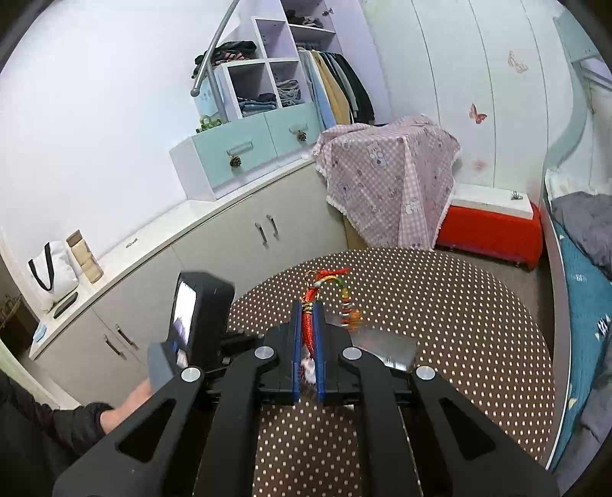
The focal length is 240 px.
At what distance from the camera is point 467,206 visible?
3.791 feet

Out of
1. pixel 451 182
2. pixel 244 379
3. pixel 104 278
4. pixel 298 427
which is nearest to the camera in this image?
pixel 244 379

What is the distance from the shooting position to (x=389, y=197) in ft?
3.35

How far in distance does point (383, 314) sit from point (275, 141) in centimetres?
98.0

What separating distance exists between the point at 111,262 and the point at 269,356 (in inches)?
40.38

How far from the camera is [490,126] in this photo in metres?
0.99

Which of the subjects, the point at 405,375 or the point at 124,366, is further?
the point at 124,366

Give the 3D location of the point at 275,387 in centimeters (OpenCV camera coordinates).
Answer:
(-0.9, 4.1, 6.2)

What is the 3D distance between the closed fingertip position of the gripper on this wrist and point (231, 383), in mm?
74

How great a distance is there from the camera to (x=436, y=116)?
1.21 meters

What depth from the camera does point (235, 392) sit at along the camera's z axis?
0.06 m

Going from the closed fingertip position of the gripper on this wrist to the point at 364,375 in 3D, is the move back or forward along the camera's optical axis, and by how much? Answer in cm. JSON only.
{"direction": "back", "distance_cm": 6.6}

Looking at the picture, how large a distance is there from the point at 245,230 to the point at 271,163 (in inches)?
14.45

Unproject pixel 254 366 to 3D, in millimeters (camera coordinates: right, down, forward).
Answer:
(-16, 37, 68)

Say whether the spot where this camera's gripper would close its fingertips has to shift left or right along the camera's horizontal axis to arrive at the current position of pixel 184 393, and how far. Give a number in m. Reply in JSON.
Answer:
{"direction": "left", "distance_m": 0.035}

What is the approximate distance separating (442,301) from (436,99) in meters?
1.49

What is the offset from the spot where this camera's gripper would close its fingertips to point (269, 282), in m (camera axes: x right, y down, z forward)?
(-0.073, 0.032, 0.348)

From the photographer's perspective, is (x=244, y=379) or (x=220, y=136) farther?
(x=220, y=136)

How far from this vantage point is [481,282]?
1.021 feet

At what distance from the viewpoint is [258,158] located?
1.01 metres

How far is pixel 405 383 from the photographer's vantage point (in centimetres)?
6.3

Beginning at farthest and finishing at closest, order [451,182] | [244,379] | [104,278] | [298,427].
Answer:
[451,182] → [104,278] → [298,427] → [244,379]

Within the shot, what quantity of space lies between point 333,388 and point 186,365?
133 millimetres

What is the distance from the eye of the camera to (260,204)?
0.96 meters

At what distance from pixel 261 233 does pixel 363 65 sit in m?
1.35

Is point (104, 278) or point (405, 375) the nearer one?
point (405, 375)

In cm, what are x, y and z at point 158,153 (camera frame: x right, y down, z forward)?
(-76.7, -50.5, 100.0)
